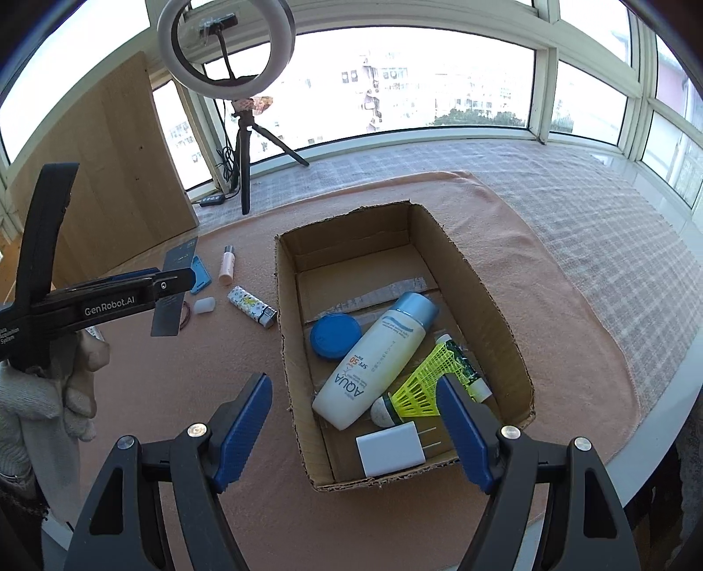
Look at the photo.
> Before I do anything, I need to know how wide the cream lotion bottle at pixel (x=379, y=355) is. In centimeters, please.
4.4cm.
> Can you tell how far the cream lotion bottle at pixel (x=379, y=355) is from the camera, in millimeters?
217mm.
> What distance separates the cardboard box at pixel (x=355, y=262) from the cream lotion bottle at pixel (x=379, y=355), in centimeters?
14.0cm.
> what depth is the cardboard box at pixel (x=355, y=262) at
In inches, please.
12.7in.
